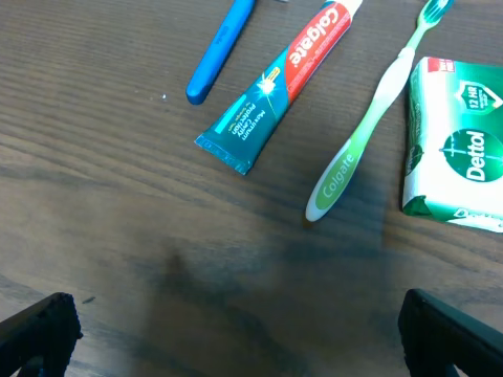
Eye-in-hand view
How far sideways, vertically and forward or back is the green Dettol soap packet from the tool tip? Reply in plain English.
Travel 11.1 cm right, 1.3 cm up and 6.9 cm forward.
